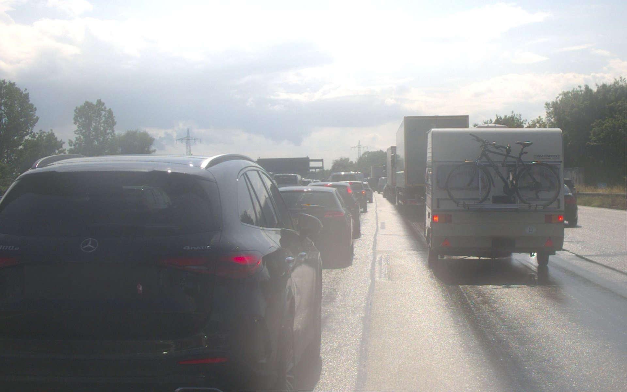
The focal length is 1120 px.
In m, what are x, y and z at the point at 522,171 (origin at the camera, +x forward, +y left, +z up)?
(17.88, -3.37, 0.32)

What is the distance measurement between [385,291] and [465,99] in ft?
95.8

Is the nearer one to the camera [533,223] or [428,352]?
[428,352]

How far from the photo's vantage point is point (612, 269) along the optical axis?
61.6 feet

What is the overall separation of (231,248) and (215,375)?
61cm

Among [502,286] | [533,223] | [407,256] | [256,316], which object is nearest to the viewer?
[256,316]

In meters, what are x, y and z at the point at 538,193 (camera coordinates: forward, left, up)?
(17.83, -3.61, -0.03)

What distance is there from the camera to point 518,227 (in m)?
17.8

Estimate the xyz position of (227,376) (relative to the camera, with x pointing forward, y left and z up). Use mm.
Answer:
(5431, 407, -887)

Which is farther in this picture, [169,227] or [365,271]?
[365,271]

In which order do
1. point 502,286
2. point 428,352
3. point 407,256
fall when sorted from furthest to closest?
1. point 407,256
2. point 502,286
3. point 428,352

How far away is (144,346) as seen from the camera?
17.8 ft

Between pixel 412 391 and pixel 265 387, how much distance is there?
281cm

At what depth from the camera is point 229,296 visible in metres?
5.49

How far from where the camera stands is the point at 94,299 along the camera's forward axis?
5534mm

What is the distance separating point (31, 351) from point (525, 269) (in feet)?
43.9

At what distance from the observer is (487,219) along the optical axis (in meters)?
17.8

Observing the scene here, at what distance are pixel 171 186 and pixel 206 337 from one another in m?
0.75

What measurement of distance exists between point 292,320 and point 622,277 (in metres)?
11.8

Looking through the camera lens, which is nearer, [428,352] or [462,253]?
[428,352]

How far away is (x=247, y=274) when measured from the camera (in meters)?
5.64

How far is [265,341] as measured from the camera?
5.45 metres

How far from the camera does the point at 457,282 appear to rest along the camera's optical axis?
18092 millimetres
